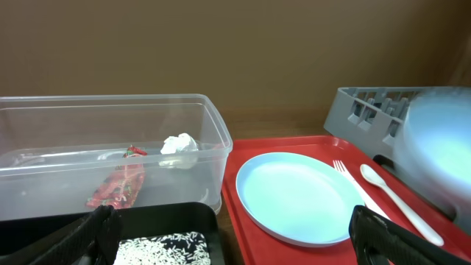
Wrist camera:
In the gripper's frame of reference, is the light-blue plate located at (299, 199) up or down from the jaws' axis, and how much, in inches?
down 6.7 inches
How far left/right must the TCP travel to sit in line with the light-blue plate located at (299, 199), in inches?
right 3.7 inches
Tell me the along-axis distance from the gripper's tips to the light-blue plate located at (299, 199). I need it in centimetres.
20.4 centimetres
